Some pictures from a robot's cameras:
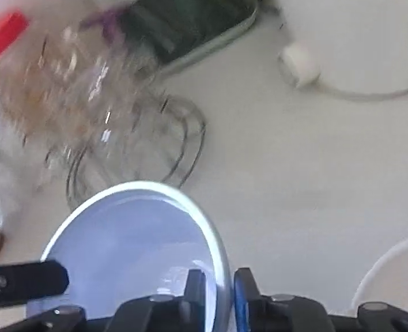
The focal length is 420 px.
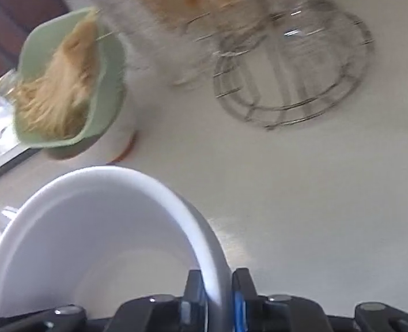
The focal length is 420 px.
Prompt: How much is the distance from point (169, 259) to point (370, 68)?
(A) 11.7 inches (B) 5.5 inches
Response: (A) 11.7 inches

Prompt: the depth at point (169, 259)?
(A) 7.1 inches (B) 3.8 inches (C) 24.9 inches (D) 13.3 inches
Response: (A) 7.1 inches

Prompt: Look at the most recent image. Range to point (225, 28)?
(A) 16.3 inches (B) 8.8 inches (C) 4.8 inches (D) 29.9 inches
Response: (A) 16.3 inches

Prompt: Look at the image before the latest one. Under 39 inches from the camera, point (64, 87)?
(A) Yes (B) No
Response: (A) Yes

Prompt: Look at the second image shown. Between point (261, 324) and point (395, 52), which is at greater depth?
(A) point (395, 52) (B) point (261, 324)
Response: (A) point (395, 52)

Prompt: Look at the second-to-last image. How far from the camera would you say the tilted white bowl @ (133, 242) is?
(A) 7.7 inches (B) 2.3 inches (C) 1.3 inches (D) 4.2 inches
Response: (A) 7.7 inches

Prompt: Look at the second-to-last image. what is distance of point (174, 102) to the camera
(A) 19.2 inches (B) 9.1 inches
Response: (A) 19.2 inches

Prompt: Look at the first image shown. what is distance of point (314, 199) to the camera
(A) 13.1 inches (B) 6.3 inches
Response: (A) 13.1 inches

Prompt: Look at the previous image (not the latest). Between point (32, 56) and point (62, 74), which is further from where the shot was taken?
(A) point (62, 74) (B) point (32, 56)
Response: (B) point (32, 56)

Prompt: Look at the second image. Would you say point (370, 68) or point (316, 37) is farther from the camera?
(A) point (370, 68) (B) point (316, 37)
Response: (A) point (370, 68)

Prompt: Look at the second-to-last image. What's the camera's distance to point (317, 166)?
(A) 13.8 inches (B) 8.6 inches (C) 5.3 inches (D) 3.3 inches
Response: (A) 13.8 inches

